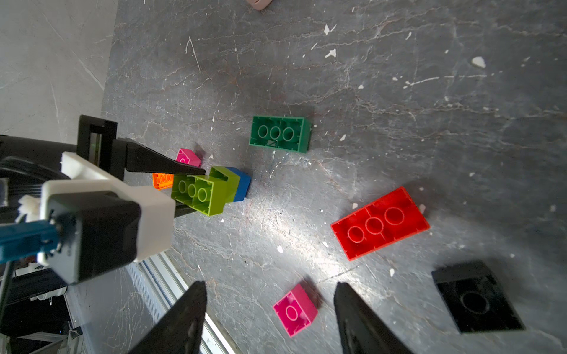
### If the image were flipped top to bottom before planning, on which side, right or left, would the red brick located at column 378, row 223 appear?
Right.

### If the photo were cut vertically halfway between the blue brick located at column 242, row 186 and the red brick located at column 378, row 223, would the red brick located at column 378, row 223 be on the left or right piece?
Right.

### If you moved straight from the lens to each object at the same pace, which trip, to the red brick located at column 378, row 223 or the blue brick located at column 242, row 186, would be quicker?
The red brick.

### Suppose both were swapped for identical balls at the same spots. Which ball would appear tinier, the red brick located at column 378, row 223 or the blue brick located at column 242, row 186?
The blue brick.

